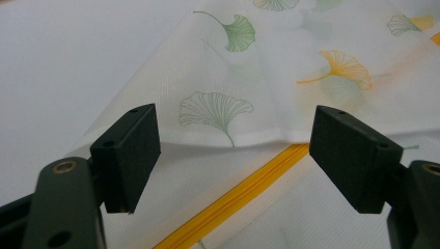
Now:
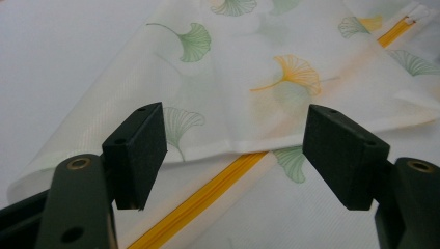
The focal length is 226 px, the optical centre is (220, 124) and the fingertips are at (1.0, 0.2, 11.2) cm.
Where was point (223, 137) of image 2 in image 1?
[272, 125]
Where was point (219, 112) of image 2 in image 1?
[267, 101]
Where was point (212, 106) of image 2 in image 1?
[259, 95]
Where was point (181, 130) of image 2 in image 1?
[229, 116]
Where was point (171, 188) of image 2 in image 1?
[221, 173]
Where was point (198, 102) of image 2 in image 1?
[246, 90]
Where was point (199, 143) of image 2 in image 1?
[248, 130]
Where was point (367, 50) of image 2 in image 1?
[420, 48]
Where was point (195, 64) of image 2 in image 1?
[241, 54]
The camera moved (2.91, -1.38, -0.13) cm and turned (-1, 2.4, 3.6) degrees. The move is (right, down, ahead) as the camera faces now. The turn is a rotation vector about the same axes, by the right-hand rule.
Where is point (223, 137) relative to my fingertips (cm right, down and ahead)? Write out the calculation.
In image 1: (272, 125)
Lens distortion: small
Without the rotation = (272, 125) rotated by (1, -2.4, -3.6) degrees = (262, 118)
Parallax in x = 262 - 223 = 39 px
Pixels from centre = 262 - 220 = 42 px
Depth = (focal length * move right - pixels from centre * move ahead) / parallax = (226 * 2.91 - 42 * (-0.13)) / 39 = (657.66 - (-5.46)) / 39 = 663.12 / 39 = 17.0 cm
Right of the camera = (x - centre x) * depth / focal length = (223 - 220) * 17.0 / 226 = 0.2 cm
Down from the camera = (y - centre y) * depth / focal length = (137 - 124) * 17.0 / 226 = 1.0 cm
From the fingertips = (right, down, depth) - fingertips = (0.2, 1.0, 17.0) - (1.0, 0.2, 11.2) = (-0.8, 0.8, 5.8) cm
Between the fingers? no
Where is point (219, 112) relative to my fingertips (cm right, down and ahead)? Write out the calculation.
In image 1: (267, 101)
Lens distortion: small
Without the rotation = (267, 101) rotated by (1, -2.4, -3.6) degrees = (256, 95)
Parallax in x = 256 - 219 = 37 px
Pixels from centre = 256 - 220 = 36 px
Depth = (focal length * move right - pixels from centre * move ahead) / parallax = (226 * 2.91 - 36 * (-0.13)) / 37 = (657.66 - (-4.68)) / 37 = 662.34 / 37 = 17.9 cm
Right of the camera = (x - centre x) * depth / focal length = (219 - 220) * 17.9 / 226 = -0.1 cm
Down from the camera = (y - centre y) * depth / focal length = (112 - 124) * 17.9 / 226 = -1.0 cm
From the fingertips = (right, down, depth) - fingertips = (-0.1, -1.0, 17.9) - (1.0, 0.2, 11.2) = (-1.1, -1.2, 6.7) cm
Between the fingers? no
